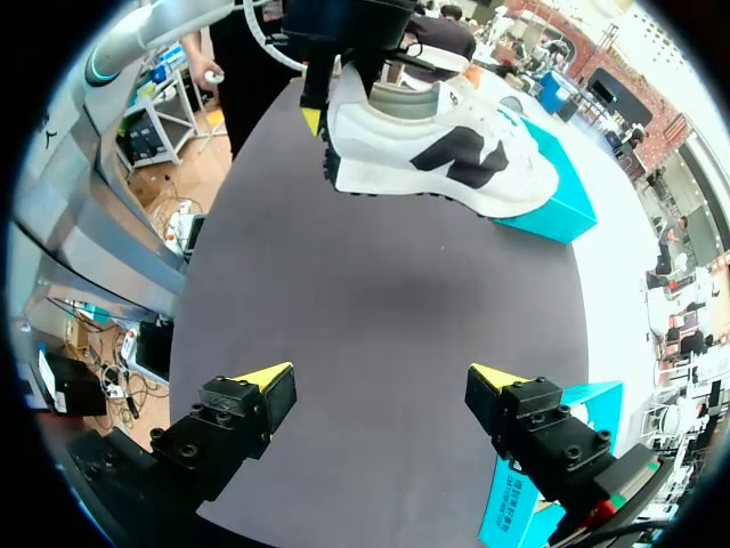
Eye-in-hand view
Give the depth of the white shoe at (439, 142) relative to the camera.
17.6 centimetres
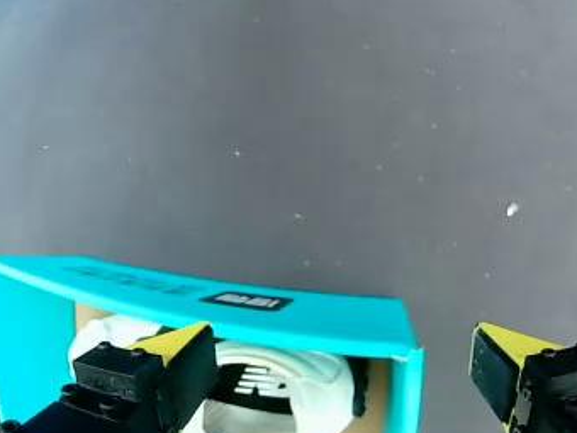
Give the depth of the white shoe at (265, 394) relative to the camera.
26.2 centimetres
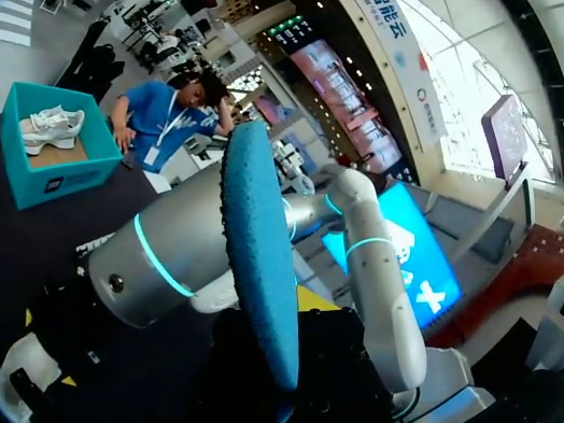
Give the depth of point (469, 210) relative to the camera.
236.7 centimetres
